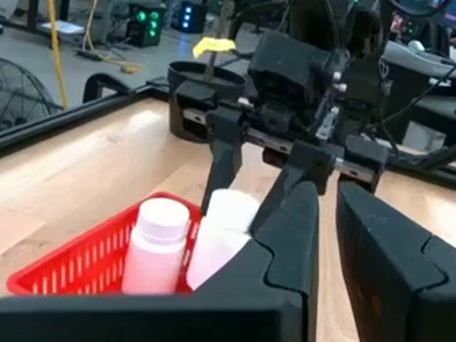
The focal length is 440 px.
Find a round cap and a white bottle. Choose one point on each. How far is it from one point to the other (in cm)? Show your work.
Round cap: pixel (232, 209), depth ~ 31.4 cm
White bottle: pixel (158, 244), depth ~ 30.6 cm
Gap across the image ~ 5.6 cm
Depth gap = 31.4 - 30.6 = 0.8 cm
Total distance = sqrt(gap across the image**2 + depth gap**2) = sqrt(5.6**2 + 0.8**2) = 5.7 cm
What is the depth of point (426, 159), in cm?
76.8
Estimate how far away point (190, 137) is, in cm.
65.6
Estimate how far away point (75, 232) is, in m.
0.388
